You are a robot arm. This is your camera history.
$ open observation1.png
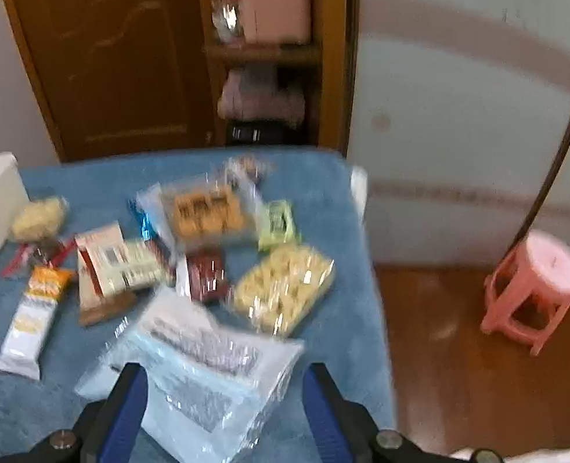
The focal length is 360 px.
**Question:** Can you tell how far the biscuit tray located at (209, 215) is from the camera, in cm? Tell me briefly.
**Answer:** Looks like 35.7 centimetres.

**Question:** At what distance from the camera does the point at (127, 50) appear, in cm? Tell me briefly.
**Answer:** Roughly 124.7 centimetres from the viewpoint.

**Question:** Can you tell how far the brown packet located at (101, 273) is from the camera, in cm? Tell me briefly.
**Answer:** I'd say 29.9 centimetres.

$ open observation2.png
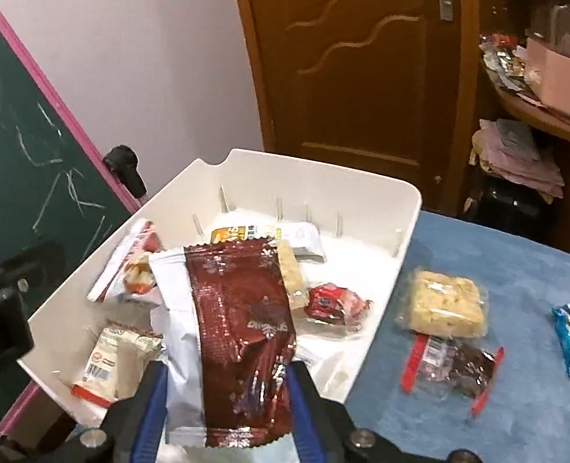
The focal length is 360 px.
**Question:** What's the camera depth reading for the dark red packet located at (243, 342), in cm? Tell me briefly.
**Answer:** Maybe 11.7 centimetres.

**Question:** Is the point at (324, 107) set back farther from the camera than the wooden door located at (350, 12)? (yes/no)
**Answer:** yes

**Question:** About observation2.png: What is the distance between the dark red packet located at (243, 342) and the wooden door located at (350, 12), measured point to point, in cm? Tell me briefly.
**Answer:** The distance is about 135.6 centimetres.

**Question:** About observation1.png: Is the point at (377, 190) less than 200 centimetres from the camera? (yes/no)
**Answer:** yes

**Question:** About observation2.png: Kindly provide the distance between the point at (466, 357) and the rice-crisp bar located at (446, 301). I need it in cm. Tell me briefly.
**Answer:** Estimated: 5.3 centimetres.

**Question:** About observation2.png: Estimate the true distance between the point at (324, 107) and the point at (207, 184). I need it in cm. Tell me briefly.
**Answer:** Roughly 114.7 centimetres.

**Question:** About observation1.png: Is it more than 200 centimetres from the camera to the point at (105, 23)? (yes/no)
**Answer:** no

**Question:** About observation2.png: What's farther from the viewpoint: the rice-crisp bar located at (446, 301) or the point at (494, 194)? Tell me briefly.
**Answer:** That's the point at (494, 194).

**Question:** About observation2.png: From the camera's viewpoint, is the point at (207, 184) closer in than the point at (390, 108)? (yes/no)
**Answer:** yes

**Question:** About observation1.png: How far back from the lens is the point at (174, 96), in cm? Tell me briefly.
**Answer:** That's 142.1 centimetres.

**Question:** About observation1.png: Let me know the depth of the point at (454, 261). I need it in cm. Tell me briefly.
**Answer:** Around 122.2 centimetres.

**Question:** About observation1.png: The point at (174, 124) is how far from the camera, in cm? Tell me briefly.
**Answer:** The depth is 151.9 centimetres.

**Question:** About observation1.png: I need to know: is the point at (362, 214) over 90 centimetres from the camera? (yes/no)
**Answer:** no

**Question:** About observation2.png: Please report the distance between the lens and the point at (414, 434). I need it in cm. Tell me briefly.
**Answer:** Roughly 22.9 centimetres from the viewpoint.

